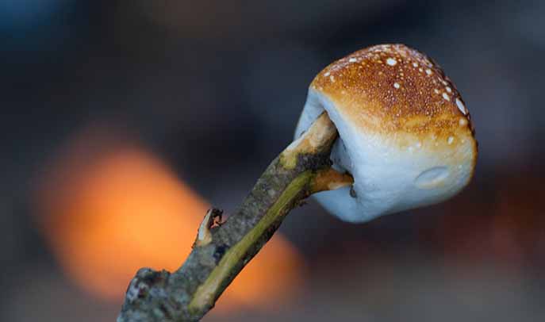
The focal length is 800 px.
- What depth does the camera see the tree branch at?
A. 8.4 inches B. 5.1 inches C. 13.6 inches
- B.
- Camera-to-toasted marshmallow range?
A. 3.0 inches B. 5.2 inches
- B.
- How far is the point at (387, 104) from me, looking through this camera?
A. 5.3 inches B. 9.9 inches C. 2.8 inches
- A.
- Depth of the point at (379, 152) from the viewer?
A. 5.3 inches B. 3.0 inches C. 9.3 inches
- A.
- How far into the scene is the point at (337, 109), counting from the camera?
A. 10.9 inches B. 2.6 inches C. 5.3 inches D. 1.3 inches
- C.
